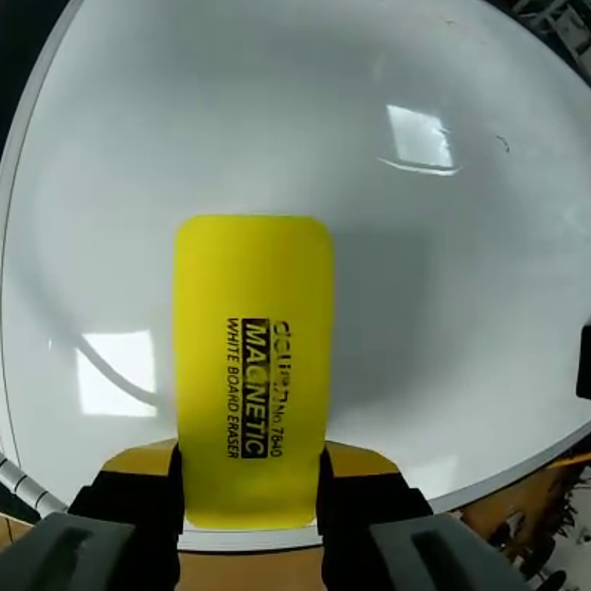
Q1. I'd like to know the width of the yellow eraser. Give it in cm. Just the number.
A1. 4.3

